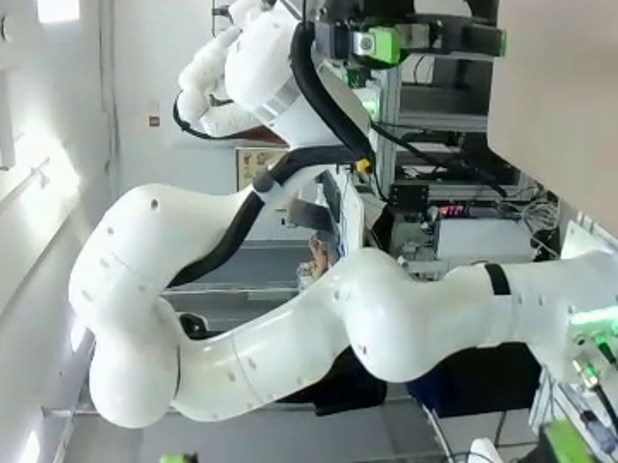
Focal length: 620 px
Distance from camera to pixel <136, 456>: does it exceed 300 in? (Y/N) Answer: N.
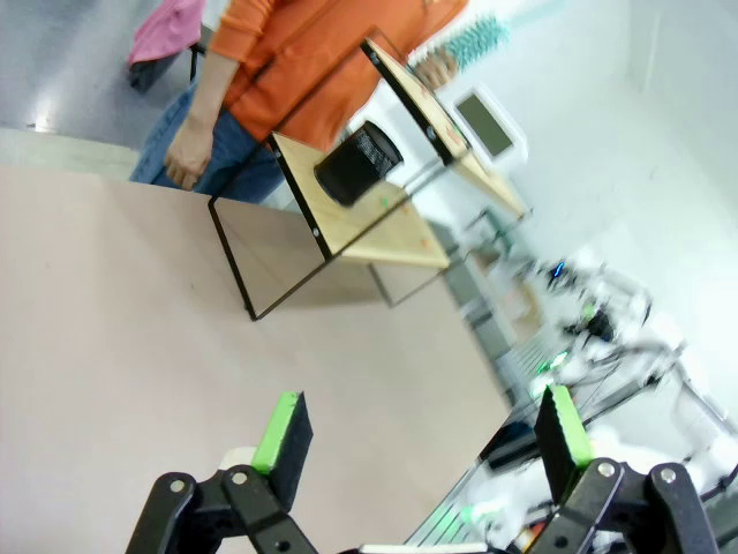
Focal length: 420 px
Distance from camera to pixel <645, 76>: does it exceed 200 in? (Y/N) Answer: N.
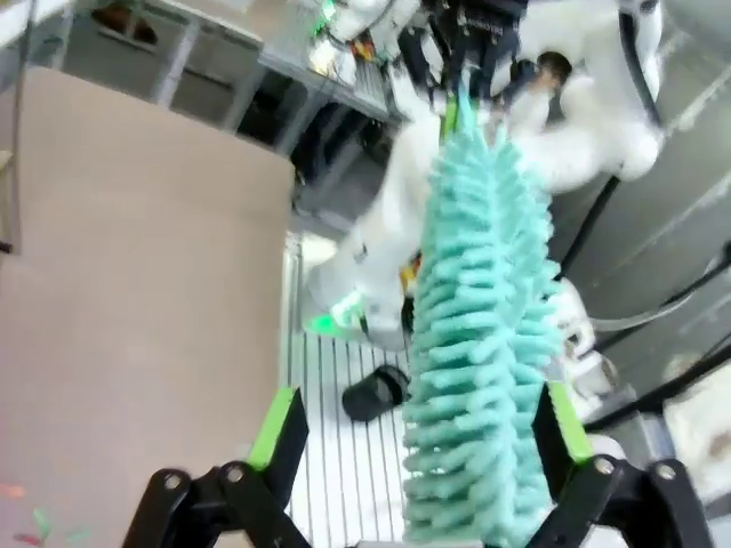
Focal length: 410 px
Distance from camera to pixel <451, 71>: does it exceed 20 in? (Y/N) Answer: N.
